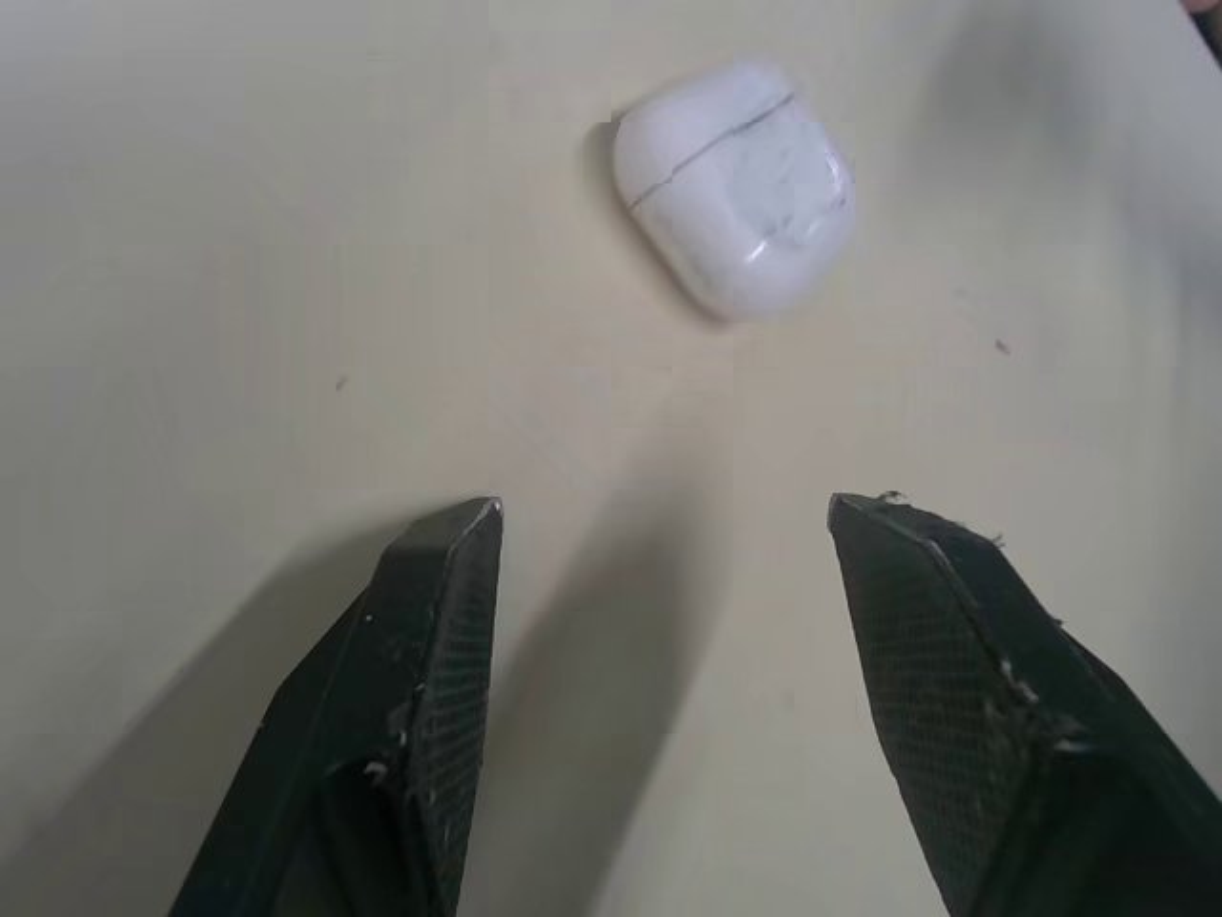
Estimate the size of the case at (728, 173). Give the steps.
True span ~ 4.3 cm
Edges: (670, 90), (809, 289)
Span in the image = sqrt((809 - 670)**2 + (289 - 90)**2) = 243 px
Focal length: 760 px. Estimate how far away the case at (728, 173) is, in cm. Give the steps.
Distance from the camera = focal length * true span / span in the image = 760 * 4.3 / 243 = 13.4 cm
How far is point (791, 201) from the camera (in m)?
0.135
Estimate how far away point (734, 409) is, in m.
0.139
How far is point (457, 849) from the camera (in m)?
0.072
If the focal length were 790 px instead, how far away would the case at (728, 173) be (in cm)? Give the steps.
Distance from the camera = focal length * true span / span in the image = 790 * 4.3 / 243 = 14.0 cm
